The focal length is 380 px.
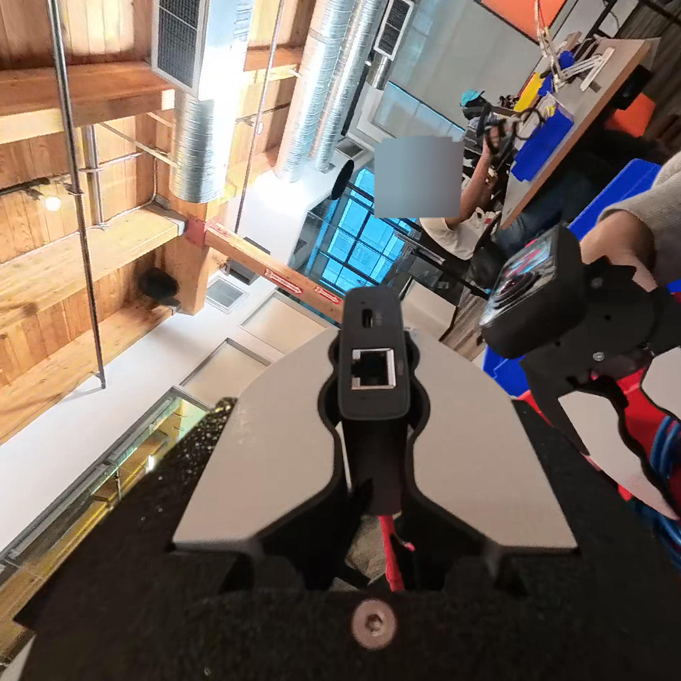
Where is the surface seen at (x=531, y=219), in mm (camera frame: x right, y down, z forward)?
(1029, -635, 1960)

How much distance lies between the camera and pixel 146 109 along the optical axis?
2.882 m

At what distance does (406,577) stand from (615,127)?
3.188 meters

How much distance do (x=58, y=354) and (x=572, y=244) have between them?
4720 millimetres

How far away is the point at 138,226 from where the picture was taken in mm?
3766

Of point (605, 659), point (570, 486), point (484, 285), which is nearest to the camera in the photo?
point (605, 659)

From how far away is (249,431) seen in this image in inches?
3.36

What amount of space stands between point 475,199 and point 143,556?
7.592ft

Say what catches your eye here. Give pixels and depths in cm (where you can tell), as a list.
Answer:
- blue bin (622, 188)
- red cable (390, 559)
- black adapter (373, 408): 9.1 cm

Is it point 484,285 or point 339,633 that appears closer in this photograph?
point 339,633

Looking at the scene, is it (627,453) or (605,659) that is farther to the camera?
(627,453)

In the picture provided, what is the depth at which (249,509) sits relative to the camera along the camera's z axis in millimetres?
68

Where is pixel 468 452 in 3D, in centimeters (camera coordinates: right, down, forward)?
(2.7, 2.4, 7.6)

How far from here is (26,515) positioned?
10.314ft

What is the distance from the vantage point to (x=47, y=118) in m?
2.303

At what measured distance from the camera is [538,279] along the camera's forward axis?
0.158 metres

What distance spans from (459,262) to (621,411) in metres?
2.173

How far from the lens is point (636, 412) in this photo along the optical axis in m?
0.322
